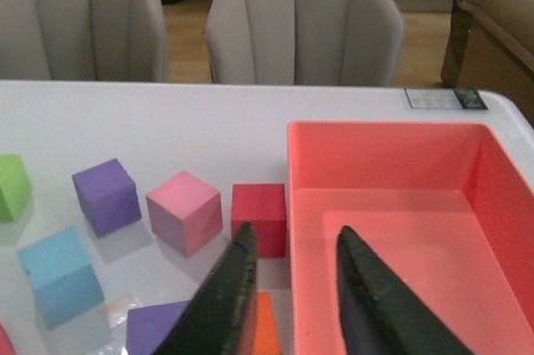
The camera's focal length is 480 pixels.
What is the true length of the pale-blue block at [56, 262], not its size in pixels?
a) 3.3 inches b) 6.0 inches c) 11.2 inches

a

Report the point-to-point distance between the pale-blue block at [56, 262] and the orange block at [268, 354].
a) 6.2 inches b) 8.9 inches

b

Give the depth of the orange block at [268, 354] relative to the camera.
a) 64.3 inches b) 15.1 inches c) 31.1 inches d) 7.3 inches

b

